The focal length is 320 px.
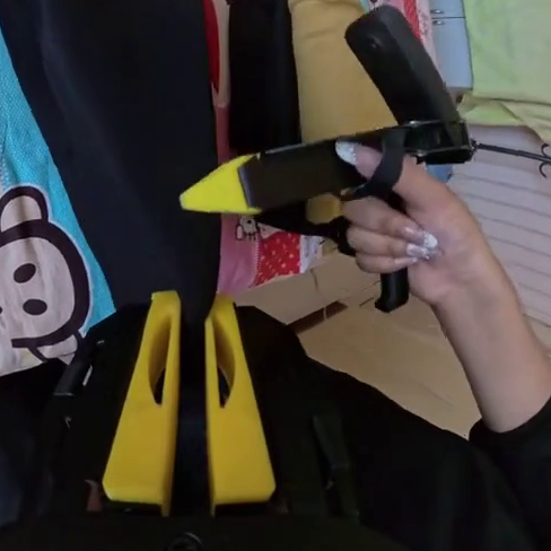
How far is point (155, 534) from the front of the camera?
0.136 ft

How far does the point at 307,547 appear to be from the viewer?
4.5cm

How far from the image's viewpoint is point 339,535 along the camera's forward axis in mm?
48

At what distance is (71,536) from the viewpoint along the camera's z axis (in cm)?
3.6

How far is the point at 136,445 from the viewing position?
0.062 meters

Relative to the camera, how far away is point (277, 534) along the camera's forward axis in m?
0.046

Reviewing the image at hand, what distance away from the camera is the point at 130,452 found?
6.0 centimetres

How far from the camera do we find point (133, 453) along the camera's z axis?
0.197 feet

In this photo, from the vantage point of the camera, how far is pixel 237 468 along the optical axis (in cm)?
6.3
